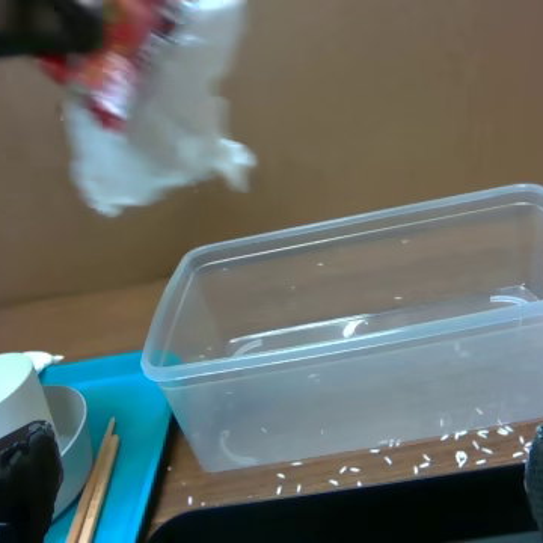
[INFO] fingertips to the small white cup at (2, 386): 31.0 cm
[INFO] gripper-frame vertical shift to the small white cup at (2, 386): down 13.8 cm
